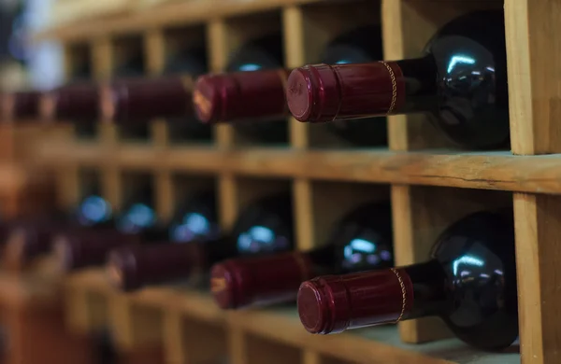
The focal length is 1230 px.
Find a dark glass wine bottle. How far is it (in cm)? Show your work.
Position in the image: (430, 287)
Edges: (299, 313), (514, 272)
Apparent size = √((514 - 299)² + (313 - 272)²) = 219 px
True size ≈ 12.2 cm
Depth = focal length · true size / apparent size = 1230 · 12.2 / 219 = 68.5 cm
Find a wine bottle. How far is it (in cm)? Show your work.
Position in the image: (421, 85)
Edges: (286, 96), (505, 76)
Apparent size = √((505 - 286)² + (96 - 76)²) = 220 px
True size ≈ 12.3 cm
Depth = focal length · true size / apparent size = 1230 · 12.3 / 220 = 68.8 cm
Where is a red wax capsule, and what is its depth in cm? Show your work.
Position in the image: (240, 96)
Edges: (193, 101), (284, 91)
Apparent size = √((284 - 193)² + (101 - 91)²) = 92 px
True size ≈ 5.5 cm
Depth = focal length · true size / apparent size = 1230 · 5.5 / 92 = 73.5 cm
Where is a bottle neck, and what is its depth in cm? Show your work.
Position in the image: (371, 298)
Edges: (298, 309), (444, 285)
Apparent size = √((444 - 298)² + (309 - 285)²) = 148 px
True size ≈ 8.0 cm
Depth = focal length · true size / apparent size = 1230 · 8.0 / 148 = 66.5 cm
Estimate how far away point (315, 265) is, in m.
0.771
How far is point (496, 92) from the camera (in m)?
0.690
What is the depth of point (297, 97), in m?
0.668
